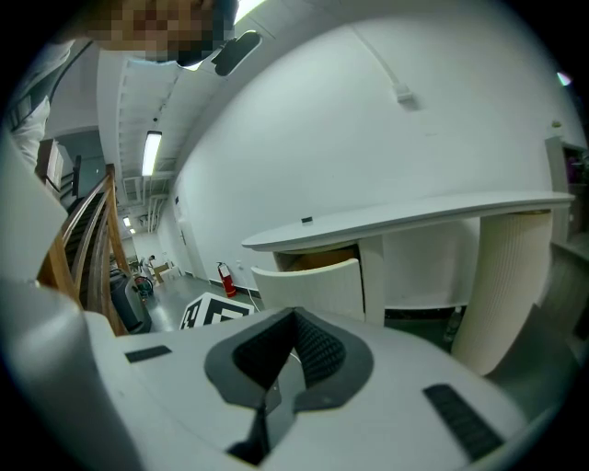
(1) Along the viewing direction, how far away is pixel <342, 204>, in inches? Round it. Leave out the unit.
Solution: 31
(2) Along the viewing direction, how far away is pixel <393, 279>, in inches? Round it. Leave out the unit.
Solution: 28
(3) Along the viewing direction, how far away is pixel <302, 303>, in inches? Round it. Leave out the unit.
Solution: 9
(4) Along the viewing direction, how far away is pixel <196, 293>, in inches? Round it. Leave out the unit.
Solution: 76
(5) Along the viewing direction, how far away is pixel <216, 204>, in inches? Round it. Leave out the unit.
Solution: 59
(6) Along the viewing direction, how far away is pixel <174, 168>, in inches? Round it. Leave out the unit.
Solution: 87
